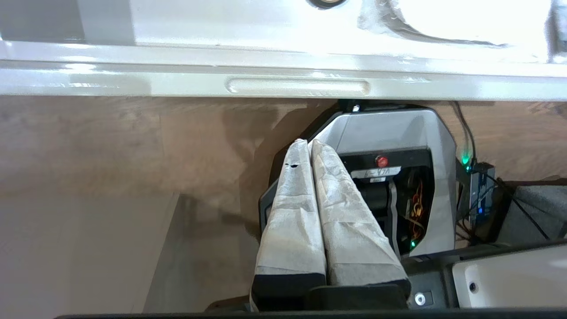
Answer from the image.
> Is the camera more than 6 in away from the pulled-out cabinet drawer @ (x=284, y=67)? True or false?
true
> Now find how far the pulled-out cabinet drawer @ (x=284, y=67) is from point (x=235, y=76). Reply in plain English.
It comes to 1.7 in.
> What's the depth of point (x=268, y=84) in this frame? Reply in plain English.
Approximately 9.6 in.
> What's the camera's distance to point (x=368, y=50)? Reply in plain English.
Roughly 17.7 in from the viewpoint.
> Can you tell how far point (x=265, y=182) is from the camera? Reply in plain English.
36.8 in from the camera.
